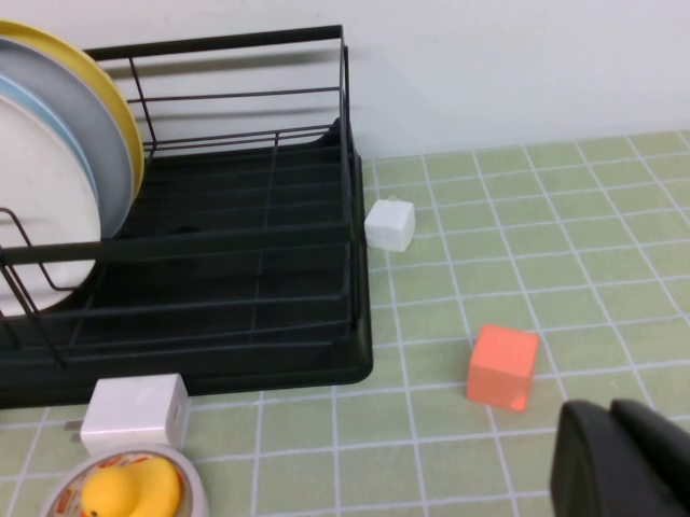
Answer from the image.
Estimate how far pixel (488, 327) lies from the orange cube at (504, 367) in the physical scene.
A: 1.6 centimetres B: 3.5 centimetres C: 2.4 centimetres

B: 3.5 centimetres

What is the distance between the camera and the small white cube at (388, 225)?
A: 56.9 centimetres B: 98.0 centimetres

A: 56.9 centimetres

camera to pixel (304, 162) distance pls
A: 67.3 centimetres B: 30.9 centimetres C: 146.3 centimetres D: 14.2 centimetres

A: 67.3 centimetres

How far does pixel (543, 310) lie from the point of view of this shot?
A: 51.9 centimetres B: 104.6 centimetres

A: 51.9 centimetres

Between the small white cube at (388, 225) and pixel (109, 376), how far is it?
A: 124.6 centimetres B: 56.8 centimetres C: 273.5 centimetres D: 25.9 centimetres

D: 25.9 centimetres

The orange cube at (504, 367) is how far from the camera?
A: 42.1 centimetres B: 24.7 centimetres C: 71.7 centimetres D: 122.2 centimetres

A: 42.1 centimetres

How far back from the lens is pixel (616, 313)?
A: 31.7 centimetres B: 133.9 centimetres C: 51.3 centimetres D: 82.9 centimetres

C: 51.3 centimetres

